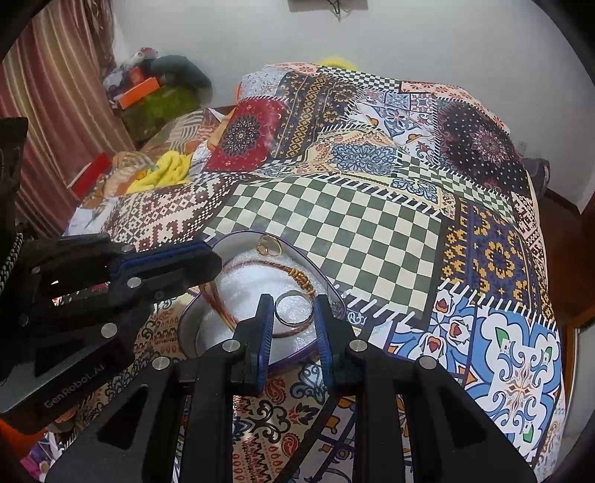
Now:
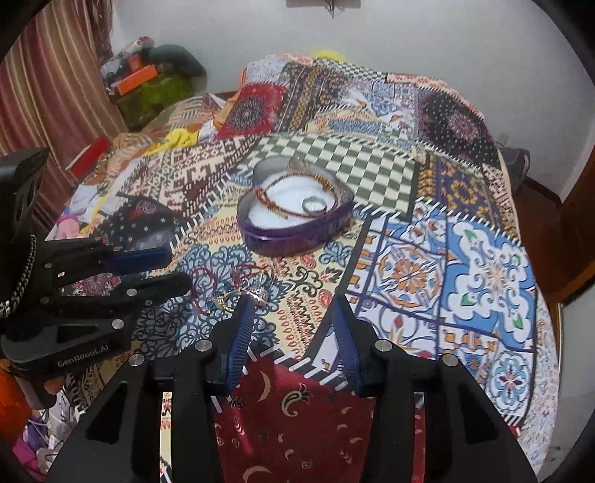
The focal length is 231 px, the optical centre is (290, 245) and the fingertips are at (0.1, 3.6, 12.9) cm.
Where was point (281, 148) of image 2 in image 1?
[260, 203]
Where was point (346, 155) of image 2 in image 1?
[347, 214]
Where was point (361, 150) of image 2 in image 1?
[369, 203]
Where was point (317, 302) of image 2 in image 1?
[278, 450]
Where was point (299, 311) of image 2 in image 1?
[255, 458]
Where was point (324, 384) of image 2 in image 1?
out of view
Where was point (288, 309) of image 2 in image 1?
[243, 454]
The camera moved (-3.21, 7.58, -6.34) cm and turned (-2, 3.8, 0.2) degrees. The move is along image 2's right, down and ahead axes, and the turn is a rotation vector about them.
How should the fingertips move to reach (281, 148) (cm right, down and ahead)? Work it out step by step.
Same point in image 1: (260, 203)
Lens distortion: too large to triangulate
Estimated depth: about 27.1 cm
Right of the camera: about -1.1 cm
Down from the camera: about -12.2 cm
Offset = (right, down, depth) - fingertips = (-1.1, -12.2, 27.1) - (0.1, 3.6, 12.9) = (-1.2, -15.8, 14.2) cm
Between the fingers? no
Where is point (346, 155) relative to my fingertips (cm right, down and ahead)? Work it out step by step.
Same point in image 1: (347, 214)
Lens distortion: too large to triangulate
Estimated depth: about 26.2 cm
Right of the camera: about 6.9 cm
Down from the camera: about -11.0 cm
Offset = (right, down, depth) - fingertips = (6.9, -11.0, 26.2) - (0.1, 3.6, 12.9) = (6.8, -14.6, 13.3) cm
Between the fingers? no
